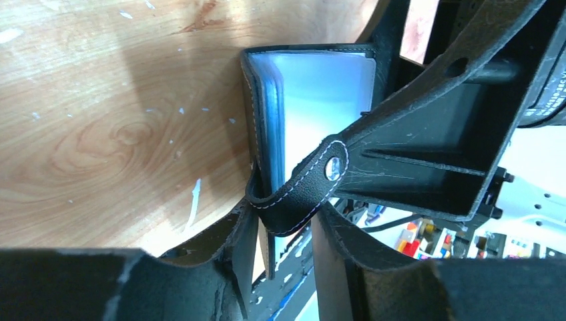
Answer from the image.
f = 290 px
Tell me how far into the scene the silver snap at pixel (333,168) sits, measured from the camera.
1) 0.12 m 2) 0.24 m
1
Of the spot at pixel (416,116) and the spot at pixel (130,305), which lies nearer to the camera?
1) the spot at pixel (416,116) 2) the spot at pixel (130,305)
2
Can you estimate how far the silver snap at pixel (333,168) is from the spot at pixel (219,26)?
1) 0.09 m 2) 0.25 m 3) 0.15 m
1
